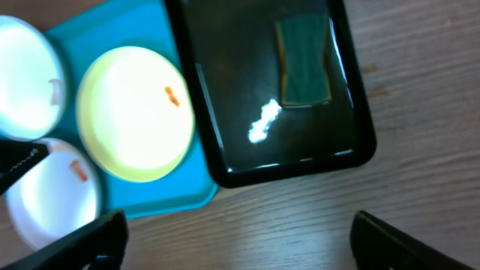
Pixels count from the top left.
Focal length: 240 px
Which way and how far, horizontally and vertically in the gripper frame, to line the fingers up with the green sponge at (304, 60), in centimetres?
The sideways and vertical offset from the gripper's axis to the green sponge at (304, 60) is 7.0 cm to the right and 3.5 cm up.
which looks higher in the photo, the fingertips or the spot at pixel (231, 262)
The fingertips are higher in the photo.
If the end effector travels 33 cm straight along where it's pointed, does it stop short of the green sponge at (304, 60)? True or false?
False.
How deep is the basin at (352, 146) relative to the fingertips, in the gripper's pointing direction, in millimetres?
The along-axis distance from the fingertips to the basin at (352, 146) works out to 179 mm.
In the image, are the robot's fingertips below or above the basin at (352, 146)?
In the image, the robot's fingertips are below the basin at (352, 146).
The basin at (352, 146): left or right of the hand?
In this image, the basin at (352, 146) sits on the gripper's right.
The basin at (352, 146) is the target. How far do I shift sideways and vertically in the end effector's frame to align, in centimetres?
To center the basin at (352, 146) on the tool axis, the gripper moves 13.2 cm to the right and 5.9 cm down.
